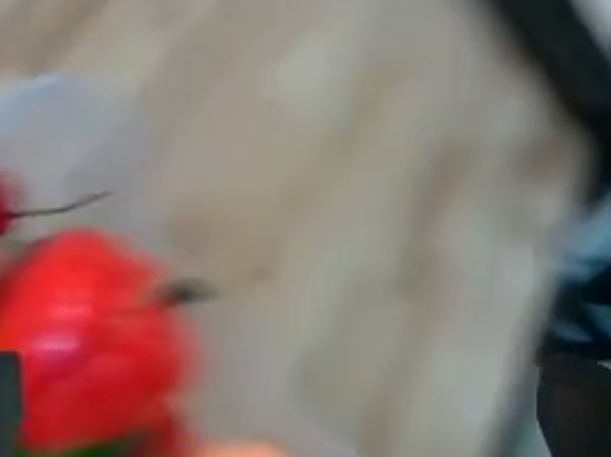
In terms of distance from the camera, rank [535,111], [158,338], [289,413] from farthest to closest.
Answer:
[535,111] > [289,413] > [158,338]

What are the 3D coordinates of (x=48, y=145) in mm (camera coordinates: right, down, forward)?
(-96, -31, 264)

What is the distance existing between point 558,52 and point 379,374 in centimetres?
26.6

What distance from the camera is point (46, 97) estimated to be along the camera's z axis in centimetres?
26.6

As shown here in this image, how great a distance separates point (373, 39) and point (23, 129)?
0.688ft

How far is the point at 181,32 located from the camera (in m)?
0.32

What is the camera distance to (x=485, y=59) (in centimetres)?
47.2

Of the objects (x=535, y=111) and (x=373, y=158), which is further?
(x=535, y=111)

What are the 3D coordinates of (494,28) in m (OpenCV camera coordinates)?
(0.118, -0.127, 0.486)

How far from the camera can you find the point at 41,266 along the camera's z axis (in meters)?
0.20

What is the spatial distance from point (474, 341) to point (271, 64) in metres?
0.19

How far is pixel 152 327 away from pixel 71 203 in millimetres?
85

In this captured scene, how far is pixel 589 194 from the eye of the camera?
0.53 m

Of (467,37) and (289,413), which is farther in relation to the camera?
(467,37)

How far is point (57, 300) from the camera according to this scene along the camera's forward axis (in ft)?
0.62

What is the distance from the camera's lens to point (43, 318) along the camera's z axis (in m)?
0.19

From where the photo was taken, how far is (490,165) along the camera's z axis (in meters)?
0.46

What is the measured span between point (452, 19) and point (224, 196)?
0.22 metres

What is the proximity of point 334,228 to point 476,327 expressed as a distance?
0.379ft

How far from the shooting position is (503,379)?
42.8 cm

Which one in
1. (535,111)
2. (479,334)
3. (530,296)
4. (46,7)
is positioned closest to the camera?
(46,7)

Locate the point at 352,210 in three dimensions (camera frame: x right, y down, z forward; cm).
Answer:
(2.2, -0.9, 36.8)

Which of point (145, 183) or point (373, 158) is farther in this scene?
point (373, 158)
